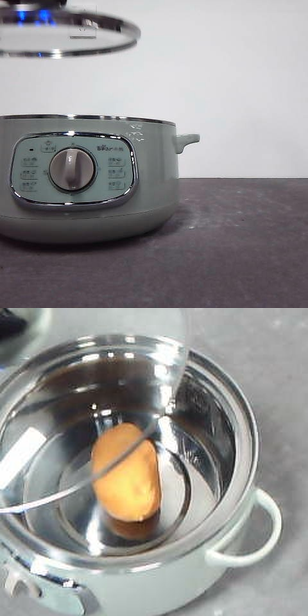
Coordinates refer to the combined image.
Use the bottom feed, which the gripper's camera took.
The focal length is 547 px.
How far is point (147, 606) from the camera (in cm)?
46.5
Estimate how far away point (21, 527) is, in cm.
43.2
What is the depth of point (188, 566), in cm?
42.2
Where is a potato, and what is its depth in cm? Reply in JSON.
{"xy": [124, 471], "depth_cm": 47.1}
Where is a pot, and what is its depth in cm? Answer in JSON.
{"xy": [239, 407], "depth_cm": 46.9}
